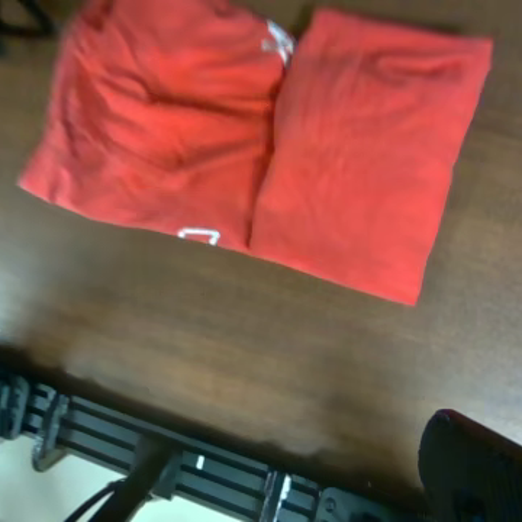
Query: How much space is there between your fingertips and the red fabric located at 166,132?
Result: 0.390 m
